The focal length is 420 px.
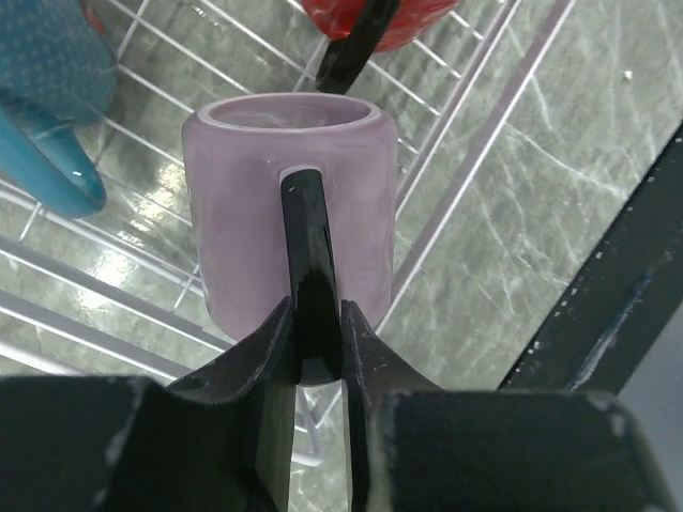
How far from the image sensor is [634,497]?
1.16 inches

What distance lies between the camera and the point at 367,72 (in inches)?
11.27

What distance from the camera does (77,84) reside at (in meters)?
0.173

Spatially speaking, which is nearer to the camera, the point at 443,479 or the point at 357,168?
the point at 443,479

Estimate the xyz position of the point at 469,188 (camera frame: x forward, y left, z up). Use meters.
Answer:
(0.324, -0.099, 0.052)

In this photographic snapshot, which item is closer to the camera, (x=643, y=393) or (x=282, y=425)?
(x=282, y=425)

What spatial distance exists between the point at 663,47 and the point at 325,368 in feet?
1.312

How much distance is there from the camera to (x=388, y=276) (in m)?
0.168

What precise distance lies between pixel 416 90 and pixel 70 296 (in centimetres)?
27.2

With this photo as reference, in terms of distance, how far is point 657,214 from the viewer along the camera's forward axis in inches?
14.69

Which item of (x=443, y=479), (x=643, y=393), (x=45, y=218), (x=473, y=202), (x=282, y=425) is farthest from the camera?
(x=643, y=393)

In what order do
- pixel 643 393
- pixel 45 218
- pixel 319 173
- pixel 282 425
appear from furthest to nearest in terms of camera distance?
pixel 643 393
pixel 45 218
pixel 319 173
pixel 282 425

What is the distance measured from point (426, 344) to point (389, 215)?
210mm

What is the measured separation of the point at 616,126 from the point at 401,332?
0.248 metres

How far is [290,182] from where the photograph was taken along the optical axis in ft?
0.435

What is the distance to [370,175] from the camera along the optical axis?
0.484 feet

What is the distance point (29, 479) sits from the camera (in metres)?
0.030

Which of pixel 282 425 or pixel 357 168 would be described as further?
pixel 357 168

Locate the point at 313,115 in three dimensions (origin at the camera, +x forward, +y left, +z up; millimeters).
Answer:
(167, 11, 56)

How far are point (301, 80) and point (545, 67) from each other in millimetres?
190

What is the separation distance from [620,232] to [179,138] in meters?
0.369

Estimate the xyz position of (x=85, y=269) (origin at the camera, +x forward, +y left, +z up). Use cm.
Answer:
(26.6, 16.5, -0.9)

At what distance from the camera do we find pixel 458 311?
13.58 inches
